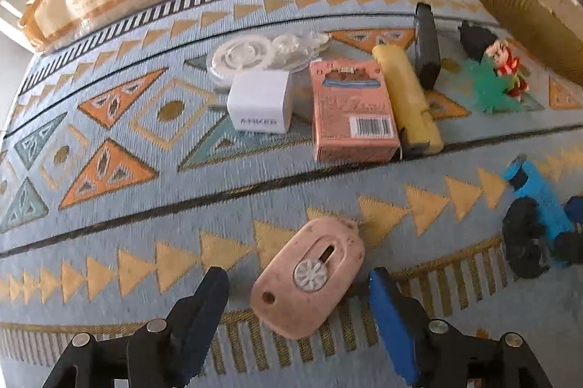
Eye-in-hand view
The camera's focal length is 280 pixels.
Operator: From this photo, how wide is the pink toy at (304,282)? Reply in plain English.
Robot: The breadth of the pink toy at (304,282) is about 1.3 inches.
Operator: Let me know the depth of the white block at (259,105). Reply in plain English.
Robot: From where the picture was taken, the white block at (259,105) is about 4.8 inches away.
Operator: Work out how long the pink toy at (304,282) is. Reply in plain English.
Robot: The estimate for the length of the pink toy at (304,282) is 2.3 inches.
